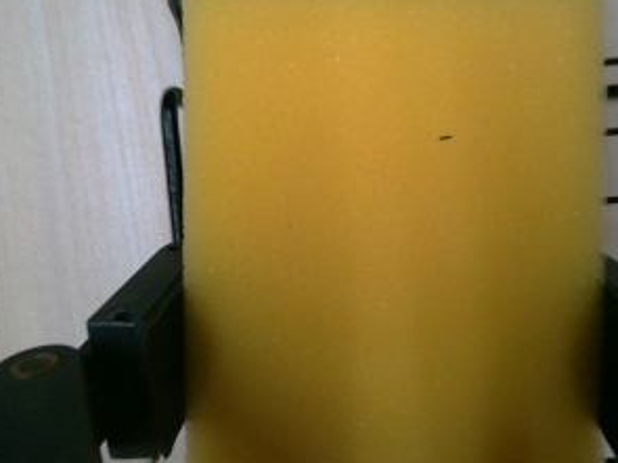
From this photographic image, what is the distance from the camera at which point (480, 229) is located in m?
0.07

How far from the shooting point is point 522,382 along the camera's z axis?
0.07 metres

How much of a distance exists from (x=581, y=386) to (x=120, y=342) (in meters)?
0.07

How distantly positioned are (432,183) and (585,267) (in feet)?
0.10

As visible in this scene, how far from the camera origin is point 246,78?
70mm

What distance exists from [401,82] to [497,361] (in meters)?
0.05

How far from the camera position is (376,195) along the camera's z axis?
0.228 feet

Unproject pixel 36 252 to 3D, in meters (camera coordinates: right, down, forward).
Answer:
(-0.093, 0.007, 0.159)

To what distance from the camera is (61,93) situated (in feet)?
0.51

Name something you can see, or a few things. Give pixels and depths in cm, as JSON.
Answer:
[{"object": "sponge", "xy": [390, 206], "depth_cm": 6.9}]

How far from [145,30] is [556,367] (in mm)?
154

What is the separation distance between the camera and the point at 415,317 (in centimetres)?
7.1

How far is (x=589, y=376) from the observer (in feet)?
0.24

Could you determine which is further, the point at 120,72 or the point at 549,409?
the point at 120,72

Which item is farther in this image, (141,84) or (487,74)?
(141,84)

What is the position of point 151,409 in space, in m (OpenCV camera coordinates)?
(-0.023, 0.026, 0.068)

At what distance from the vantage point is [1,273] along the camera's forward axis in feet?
0.53
